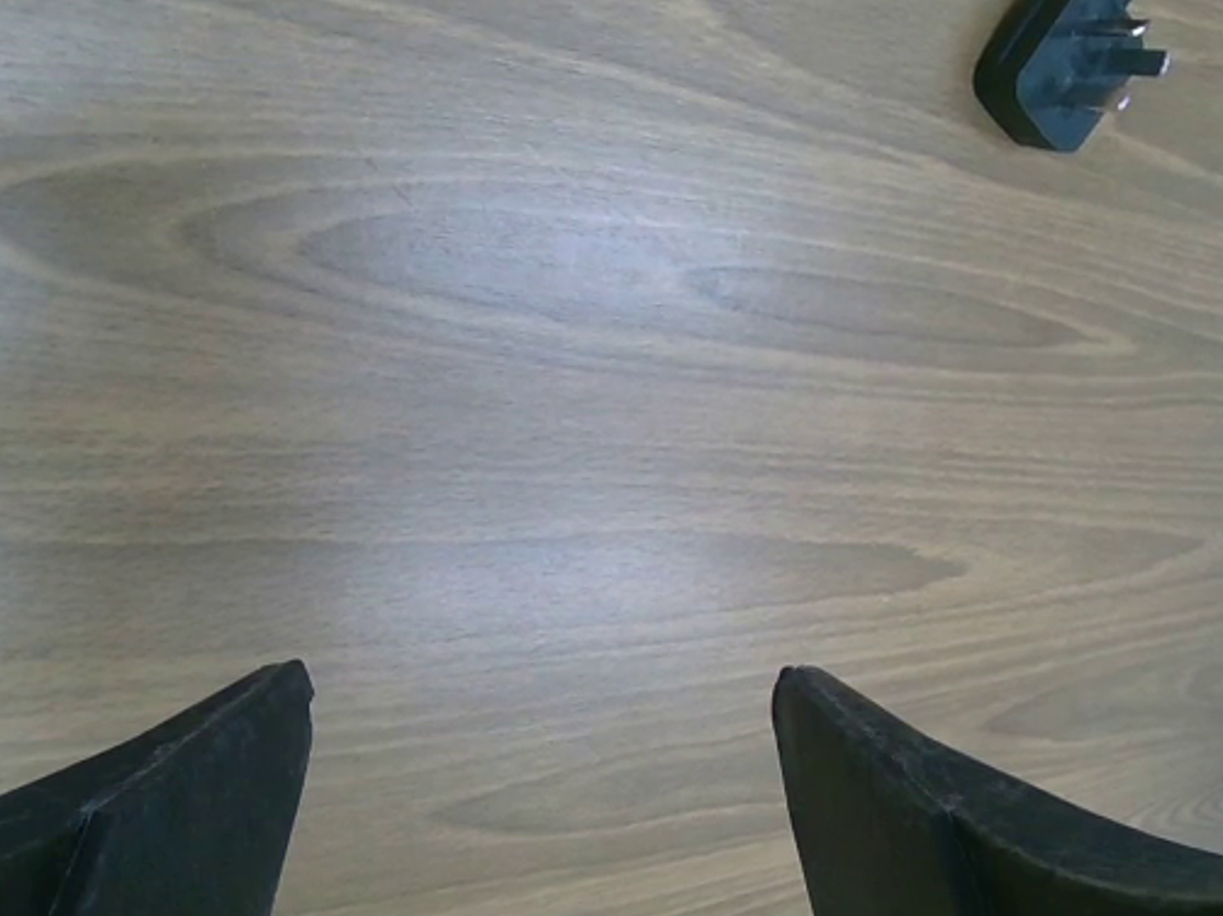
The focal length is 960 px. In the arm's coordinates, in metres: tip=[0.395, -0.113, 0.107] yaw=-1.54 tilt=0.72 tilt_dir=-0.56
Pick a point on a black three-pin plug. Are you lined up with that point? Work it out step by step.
Black three-pin plug: at (1060, 57)
Spot straight below the gripper: (385, 540)
Error right in the image ≈ 0.183 m
Error up in the image ≈ 0.114 m
Image right, in the arm's axes = (cos(yaw), sin(yaw)) = (cos(-1.54), sin(-1.54)) = (0.031, -1.000)
Image up, in the arm's axes = (-sin(yaw), cos(yaw)) = (1.000, 0.031)
Move = error right · image right + error up · image up = 0.183 · (0.031, -1.000) + 0.114 · (1.000, 0.031) = (0.120, -0.179) m
Target = tip + move = (0.395, -0.113) + (0.120, -0.179) = (0.515, -0.292) m
Distance to move = √(0.120² + (-0.179)²) = 0.216 m
Lined up (within 0.02 m)? 0.216 ≥ 0.02, so no
